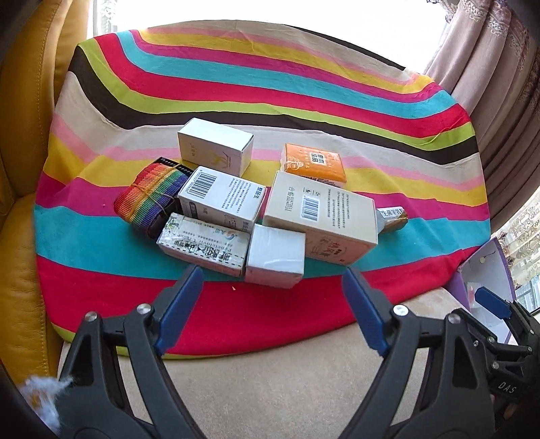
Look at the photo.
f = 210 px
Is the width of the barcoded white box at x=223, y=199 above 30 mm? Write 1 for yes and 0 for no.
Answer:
1
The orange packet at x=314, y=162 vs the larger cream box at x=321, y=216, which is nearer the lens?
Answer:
the larger cream box
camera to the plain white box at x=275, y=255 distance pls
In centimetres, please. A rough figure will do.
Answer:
roughly 14 cm
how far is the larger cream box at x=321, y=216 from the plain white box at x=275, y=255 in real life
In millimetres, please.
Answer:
roughly 48 mm
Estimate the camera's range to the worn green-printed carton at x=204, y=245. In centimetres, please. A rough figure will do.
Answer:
roughly 16 cm
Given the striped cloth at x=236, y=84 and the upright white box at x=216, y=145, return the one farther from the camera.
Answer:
the striped cloth
